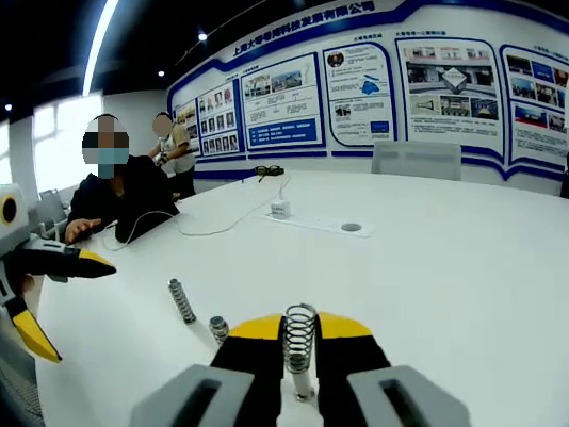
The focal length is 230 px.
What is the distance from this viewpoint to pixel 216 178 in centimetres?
363.7

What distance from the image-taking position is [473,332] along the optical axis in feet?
0.46

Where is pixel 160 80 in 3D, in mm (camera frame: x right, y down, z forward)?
(-2811, -2895, 3755)

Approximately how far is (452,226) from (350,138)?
6.222 feet

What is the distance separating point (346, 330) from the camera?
0.275 feet

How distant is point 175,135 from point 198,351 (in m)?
2.45

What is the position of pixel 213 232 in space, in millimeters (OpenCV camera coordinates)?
(-158, 43, 482)

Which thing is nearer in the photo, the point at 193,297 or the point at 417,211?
the point at 193,297

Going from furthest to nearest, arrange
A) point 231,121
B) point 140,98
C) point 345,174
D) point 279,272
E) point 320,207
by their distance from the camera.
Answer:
1. point 140,98
2. point 231,121
3. point 345,174
4. point 320,207
5. point 279,272

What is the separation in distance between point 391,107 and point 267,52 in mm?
1648

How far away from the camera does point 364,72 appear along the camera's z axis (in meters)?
1.71

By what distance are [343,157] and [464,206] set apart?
5.988ft

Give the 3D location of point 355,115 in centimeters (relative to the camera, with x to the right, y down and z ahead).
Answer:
(67.3, -95.0, 194.3)

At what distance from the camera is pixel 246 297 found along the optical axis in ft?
0.88

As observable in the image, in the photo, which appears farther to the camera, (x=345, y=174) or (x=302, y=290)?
(x=345, y=174)

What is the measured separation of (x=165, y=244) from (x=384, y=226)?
0.47 meters

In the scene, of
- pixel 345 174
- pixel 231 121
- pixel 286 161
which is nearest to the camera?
pixel 345 174

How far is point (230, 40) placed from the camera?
8.144ft

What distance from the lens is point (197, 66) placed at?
3075 mm

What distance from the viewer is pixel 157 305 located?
0.26m

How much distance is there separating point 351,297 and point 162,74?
475.4 cm

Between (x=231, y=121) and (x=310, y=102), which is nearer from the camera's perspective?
(x=310, y=102)

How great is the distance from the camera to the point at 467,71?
111.5cm
